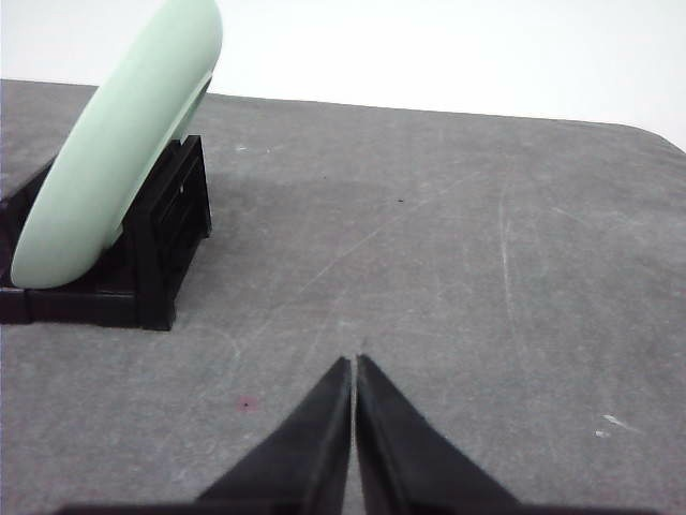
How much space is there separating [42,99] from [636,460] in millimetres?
713

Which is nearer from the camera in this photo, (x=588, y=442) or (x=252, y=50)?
(x=588, y=442)

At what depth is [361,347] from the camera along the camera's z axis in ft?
0.950

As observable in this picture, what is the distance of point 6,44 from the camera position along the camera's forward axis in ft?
2.139

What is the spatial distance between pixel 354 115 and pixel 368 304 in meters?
0.394

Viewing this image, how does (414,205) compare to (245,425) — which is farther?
(414,205)

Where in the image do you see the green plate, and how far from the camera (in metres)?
(119,161), 0.213 metres

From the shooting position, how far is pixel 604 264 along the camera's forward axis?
38.1 centimetres

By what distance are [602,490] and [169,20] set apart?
0.948ft

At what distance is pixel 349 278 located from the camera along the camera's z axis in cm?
34.6

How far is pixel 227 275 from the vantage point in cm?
33.9

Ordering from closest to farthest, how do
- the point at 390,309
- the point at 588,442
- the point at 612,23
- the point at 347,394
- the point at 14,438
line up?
the point at 347,394, the point at 14,438, the point at 588,442, the point at 390,309, the point at 612,23

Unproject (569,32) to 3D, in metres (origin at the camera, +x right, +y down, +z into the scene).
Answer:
(0.277, -0.285, 0.621)

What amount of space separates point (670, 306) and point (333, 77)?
49.3 cm

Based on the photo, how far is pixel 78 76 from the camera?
676mm

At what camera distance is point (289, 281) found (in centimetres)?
33.8

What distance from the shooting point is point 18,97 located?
61.3 centimetres

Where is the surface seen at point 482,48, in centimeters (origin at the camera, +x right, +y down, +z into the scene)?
(17.0, -27.1, 63.6)
